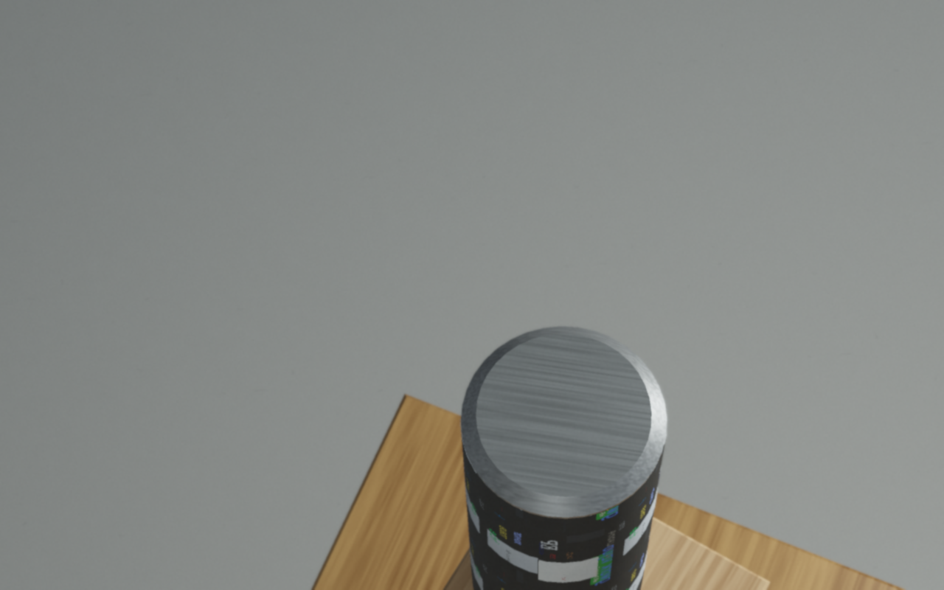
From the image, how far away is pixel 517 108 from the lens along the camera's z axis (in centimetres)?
175.4

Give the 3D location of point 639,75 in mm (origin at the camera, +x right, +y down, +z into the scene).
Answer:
(140, -183, 1765)

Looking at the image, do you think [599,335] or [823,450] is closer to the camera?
[599,335]

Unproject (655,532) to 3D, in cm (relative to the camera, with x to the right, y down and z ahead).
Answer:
(5.8, 7.5, 66.6)

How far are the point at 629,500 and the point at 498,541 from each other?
48 mm

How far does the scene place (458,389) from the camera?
5.402 feet

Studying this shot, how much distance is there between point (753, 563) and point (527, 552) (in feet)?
1.314

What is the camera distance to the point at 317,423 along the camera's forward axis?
5.371 feet

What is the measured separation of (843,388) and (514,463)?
3.741 feet

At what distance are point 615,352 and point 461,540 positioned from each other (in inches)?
16.45

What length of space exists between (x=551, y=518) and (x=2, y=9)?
4.514 feet

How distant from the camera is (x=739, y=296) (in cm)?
167.6

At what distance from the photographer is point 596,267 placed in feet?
5.543

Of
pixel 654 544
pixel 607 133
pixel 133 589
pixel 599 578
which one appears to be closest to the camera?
pixel 599 578

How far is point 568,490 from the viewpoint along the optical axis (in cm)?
53.1

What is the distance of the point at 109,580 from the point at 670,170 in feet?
1.822

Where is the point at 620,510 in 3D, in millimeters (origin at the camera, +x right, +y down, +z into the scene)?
(38, 55, 540)

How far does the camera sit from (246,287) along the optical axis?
168.9 centimetres

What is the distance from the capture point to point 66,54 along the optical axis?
178.7 centimetres

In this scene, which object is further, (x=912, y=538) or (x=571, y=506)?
(x=912, y=538)

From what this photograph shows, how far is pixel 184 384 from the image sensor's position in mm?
1654

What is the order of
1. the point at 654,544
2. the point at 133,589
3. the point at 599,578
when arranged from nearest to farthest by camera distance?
1. the point at 599,578
2. the point at 654,544
3. the point at 133,589
